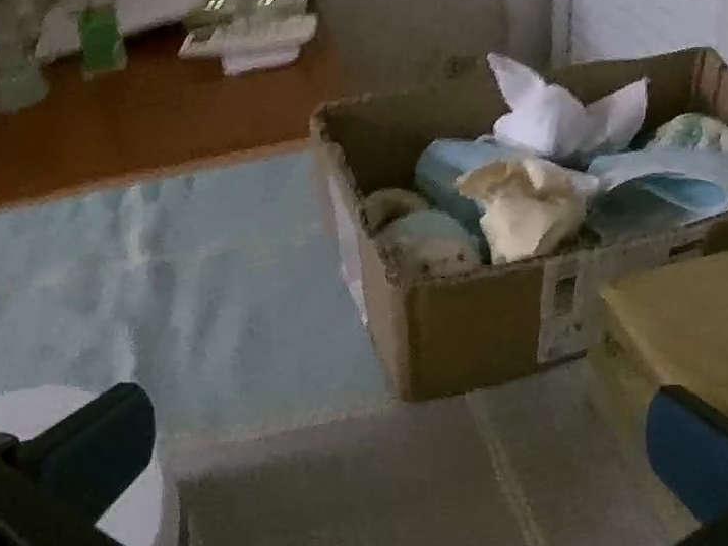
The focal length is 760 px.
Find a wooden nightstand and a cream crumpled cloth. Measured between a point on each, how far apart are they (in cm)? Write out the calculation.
Wooden nightstand: pixel (105, 130), depth ≈ 63.9 cm
Cream crumpled cloth: pixel (527, 206), depth ≈ 28.3 cm
Gap across the image ≈ 31.9 cm
Depth gap = 63.9 − 28.3 = 35.6 cm
Distance = √(gap across the image² + depth gap²) = √(31.9² + 35.6²) = 47.8 cm
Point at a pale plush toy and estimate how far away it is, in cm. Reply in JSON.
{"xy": [425, 242], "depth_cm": 30.5}
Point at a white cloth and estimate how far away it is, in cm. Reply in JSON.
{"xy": [557, 115], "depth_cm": 36.0}
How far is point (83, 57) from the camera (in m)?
0.724
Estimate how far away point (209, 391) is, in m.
0.314
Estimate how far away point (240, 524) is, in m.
0.260
